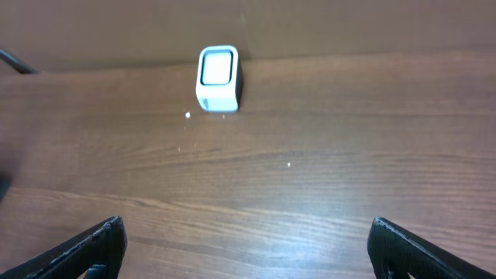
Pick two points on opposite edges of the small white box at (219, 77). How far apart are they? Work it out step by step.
Actual span ≈ 14.2 cm
Endpoints: (219, 46), (219, 111)
Span in the image = 111 - 46 = 65 px
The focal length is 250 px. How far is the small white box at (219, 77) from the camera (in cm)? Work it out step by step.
Distance = focal length * actual span / span in the image = 250 * 14.2 / 65 = 54.6 cm
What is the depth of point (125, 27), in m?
0.629
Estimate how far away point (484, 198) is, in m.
0.383
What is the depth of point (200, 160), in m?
0.527
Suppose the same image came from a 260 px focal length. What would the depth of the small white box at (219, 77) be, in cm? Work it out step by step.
Distance = focal length * actual span / span in the image = 260 * 14.2 / 65 = 56.8 cm
